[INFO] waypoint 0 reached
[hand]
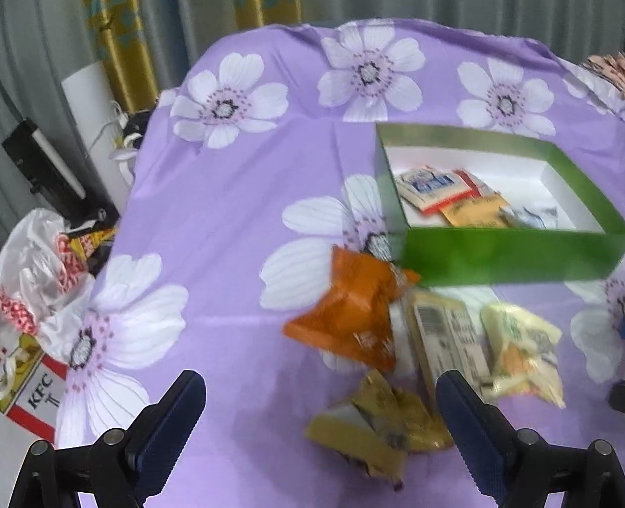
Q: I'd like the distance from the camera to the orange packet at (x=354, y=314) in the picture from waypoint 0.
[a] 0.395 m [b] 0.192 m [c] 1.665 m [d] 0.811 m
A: b
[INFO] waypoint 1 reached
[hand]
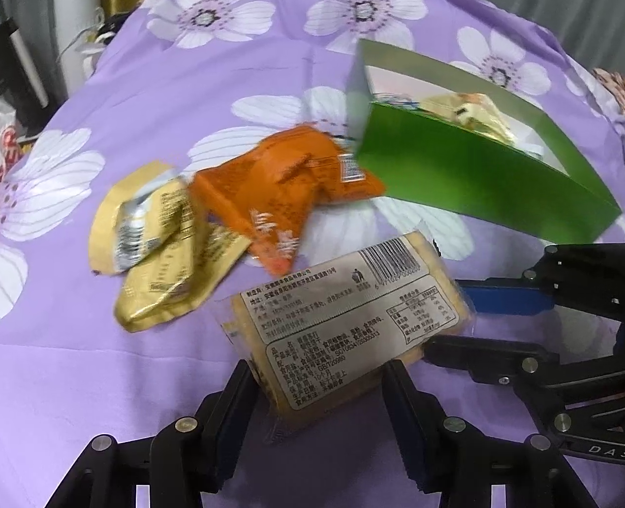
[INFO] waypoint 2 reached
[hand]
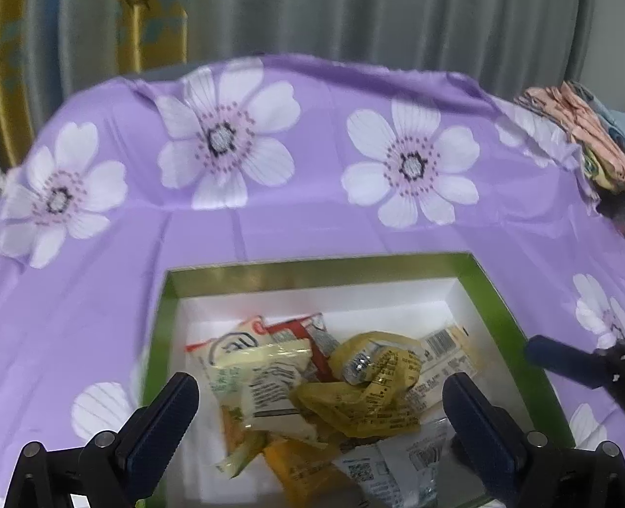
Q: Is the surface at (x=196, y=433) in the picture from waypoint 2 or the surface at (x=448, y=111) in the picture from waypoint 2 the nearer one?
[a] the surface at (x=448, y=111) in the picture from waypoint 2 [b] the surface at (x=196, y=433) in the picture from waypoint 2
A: b
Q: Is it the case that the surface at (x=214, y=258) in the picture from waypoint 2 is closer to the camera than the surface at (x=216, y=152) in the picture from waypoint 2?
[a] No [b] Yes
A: b
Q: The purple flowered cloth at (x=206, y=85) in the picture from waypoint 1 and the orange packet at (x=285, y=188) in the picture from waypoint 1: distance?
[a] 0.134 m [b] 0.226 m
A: b
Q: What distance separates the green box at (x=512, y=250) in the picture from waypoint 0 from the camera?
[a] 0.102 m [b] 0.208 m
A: b
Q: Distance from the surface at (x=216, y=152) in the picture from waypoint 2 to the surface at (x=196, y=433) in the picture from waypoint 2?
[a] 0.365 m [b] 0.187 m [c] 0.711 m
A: a
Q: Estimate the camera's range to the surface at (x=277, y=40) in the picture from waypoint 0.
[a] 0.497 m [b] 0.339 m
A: a
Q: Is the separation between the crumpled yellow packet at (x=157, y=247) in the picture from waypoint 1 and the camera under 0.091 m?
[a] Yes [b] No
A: b
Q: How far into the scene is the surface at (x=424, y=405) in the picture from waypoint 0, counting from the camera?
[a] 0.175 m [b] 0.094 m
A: a
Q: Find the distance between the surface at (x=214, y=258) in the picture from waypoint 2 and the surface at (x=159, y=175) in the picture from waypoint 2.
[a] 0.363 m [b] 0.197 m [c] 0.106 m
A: b
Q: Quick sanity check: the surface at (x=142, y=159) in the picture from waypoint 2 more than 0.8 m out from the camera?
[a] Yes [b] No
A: b
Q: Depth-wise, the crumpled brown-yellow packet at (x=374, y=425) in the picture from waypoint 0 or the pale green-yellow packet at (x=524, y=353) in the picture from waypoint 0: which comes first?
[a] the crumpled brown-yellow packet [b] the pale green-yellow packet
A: a
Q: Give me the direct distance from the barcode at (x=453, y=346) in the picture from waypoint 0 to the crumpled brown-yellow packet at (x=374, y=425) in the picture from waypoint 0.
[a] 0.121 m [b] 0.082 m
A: b
